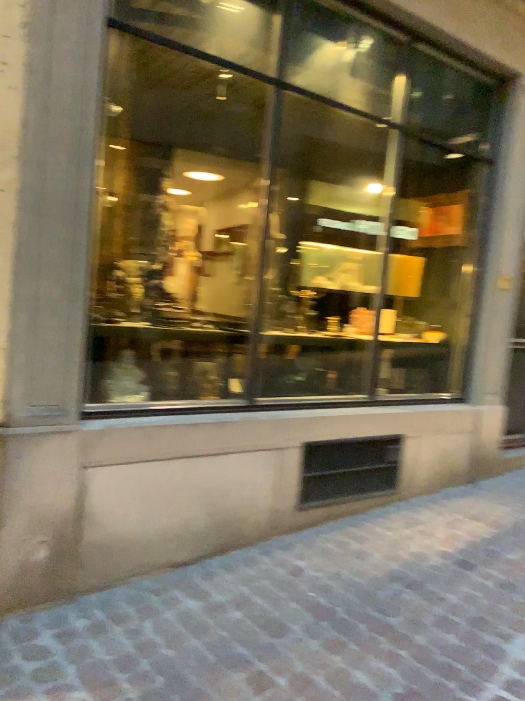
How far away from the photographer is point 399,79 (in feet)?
11.4

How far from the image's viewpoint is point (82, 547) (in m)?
2.12

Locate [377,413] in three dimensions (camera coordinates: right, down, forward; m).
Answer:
(0.58, 0.35, 2.89)

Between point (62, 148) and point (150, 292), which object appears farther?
point (150, 292)

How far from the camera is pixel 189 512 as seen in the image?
237 cm

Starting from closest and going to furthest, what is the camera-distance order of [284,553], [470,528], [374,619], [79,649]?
[79,649]
[374,619]
[284,553]
[470,528]

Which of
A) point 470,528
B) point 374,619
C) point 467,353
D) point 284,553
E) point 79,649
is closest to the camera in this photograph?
point 79,649

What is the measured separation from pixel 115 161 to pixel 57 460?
1085mm

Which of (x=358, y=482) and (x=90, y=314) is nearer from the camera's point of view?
(x=90, y=314)

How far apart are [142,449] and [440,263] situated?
99.6 inches

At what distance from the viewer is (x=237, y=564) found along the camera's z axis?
8.03 feet

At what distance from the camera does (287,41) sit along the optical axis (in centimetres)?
278

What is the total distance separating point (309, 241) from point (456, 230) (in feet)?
4.11

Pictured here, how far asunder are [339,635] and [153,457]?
3.05ft

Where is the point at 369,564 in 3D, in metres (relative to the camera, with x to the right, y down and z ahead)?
(0.46, 0.95, 2.49)

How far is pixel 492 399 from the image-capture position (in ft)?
11.7

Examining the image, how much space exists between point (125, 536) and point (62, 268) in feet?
3.42

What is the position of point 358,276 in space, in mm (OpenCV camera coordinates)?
(555, -380, 3318)

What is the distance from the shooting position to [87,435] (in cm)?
208

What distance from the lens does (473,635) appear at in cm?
203

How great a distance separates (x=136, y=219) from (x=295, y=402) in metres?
1.18

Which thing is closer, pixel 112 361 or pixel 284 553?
pixel 112 361

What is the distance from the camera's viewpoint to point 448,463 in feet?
10.6
